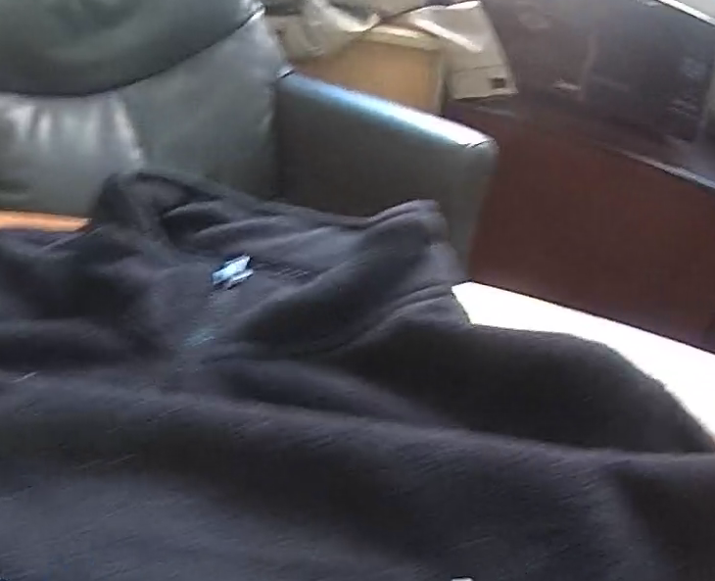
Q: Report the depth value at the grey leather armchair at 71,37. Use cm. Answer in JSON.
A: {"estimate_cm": 73.6}
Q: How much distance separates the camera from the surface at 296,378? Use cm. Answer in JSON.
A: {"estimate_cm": 24.2}
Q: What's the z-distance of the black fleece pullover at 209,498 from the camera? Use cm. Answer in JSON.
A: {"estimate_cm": 19.0}
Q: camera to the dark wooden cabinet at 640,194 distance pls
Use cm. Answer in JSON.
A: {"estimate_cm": 106.7}
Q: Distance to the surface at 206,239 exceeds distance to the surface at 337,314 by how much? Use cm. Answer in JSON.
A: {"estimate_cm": 5.4}
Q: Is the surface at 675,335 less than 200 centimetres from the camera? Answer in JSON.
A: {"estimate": true}
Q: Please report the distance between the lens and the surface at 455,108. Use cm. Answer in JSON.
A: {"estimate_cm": 107.5}
